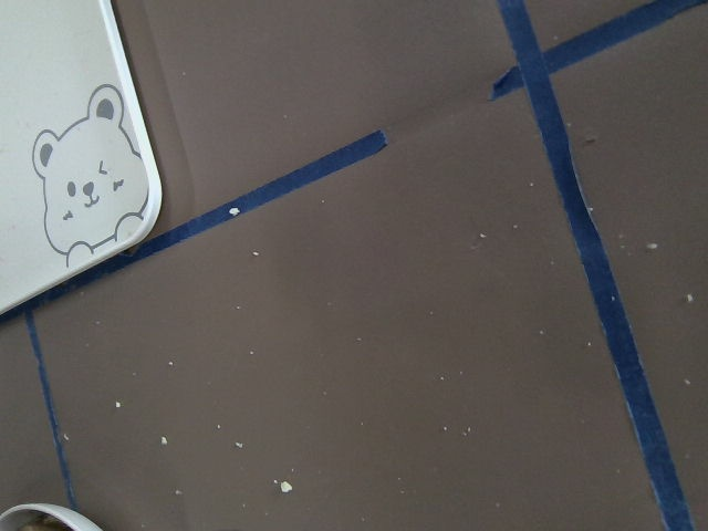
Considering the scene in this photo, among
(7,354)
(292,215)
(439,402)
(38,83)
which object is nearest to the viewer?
(439,402)

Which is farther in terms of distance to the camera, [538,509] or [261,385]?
[261,385]

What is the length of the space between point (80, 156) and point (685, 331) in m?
0.37

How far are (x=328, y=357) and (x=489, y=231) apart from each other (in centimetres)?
10.8

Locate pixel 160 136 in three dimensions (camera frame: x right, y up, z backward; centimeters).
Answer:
(-12.1, 8.0, -31.9)

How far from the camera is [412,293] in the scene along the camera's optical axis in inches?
9.76

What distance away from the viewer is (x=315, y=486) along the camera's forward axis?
0.28m

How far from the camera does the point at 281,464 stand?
291 mm

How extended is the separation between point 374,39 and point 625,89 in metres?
0.12

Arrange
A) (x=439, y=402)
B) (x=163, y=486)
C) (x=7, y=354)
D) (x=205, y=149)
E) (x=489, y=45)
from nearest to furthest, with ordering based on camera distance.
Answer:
(x=489, y=45)
(x=439, y=402)
(x=205, y=149)
(x=163, y=486)
(x=7, y=354)

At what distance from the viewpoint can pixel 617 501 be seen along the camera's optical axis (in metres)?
0.21

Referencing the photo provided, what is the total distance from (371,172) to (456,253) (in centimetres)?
5.9

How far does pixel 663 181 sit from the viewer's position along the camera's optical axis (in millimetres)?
197

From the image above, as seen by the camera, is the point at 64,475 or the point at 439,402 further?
the point at 64,475

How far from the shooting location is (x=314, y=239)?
0.891 ft

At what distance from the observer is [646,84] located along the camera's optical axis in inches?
7.76

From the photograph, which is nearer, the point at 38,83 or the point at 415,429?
the point at 415,429

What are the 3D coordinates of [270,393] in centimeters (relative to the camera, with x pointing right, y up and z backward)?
(-4.8, -7.4, -29.2)

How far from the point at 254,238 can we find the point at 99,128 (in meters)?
0.15

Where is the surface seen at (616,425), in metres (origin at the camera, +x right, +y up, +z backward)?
(0.107, -0.066, -0.209)

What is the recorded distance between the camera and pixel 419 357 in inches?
9.76

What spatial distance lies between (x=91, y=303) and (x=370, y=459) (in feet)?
0.75

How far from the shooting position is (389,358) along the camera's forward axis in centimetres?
25.5
